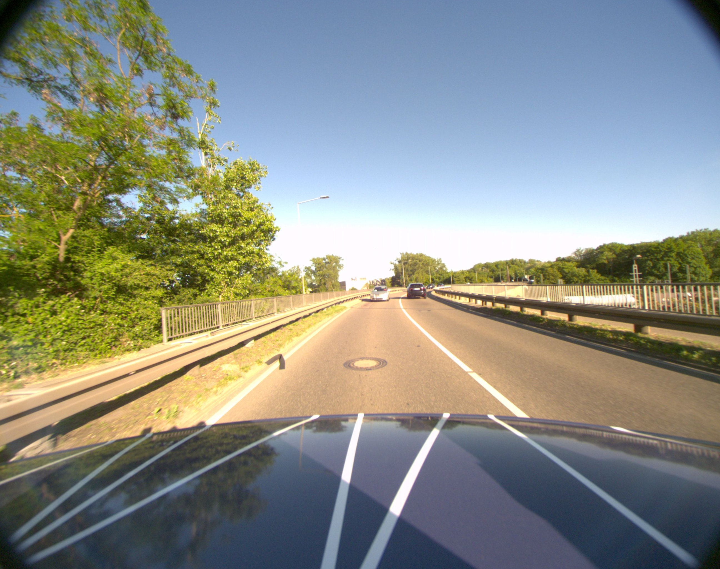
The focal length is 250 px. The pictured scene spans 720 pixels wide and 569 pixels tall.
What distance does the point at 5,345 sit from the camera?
16.6ft

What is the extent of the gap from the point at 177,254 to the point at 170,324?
6233 millimetres

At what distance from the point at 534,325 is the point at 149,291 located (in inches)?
501

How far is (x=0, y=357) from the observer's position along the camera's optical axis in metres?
4.75

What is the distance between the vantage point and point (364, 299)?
28.2m

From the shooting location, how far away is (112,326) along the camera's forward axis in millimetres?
6883

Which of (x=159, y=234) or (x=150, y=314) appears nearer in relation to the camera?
(x=150, y=314)

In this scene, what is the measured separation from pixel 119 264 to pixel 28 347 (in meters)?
2.62

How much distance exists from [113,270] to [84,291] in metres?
0.76

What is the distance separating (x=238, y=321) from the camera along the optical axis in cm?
1080

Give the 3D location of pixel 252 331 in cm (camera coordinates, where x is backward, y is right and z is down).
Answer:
(-572, -245, 100)

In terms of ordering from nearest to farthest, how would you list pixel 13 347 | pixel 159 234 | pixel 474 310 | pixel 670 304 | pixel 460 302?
1. pixel 13 347
2. pixel 670 304
3. pixel 474 310
4. pixel 159 234
5. pixel 460 302

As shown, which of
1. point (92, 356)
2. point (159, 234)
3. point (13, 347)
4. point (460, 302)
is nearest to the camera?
point (13, 347)

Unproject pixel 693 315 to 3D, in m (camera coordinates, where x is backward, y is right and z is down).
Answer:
(-8.17, 10.74, 0.90)

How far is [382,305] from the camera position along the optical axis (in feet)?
62.0

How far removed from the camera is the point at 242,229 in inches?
399

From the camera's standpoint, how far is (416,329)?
353 inches

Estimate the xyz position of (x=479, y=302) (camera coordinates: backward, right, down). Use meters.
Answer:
(-15.56, 7.25, 0.92)

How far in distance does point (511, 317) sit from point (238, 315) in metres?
11.3

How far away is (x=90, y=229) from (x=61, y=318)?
280cm

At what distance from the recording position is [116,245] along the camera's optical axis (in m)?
7.68

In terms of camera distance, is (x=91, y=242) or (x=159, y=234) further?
(x=159, y=234)

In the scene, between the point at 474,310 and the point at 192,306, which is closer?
the point at 192,306
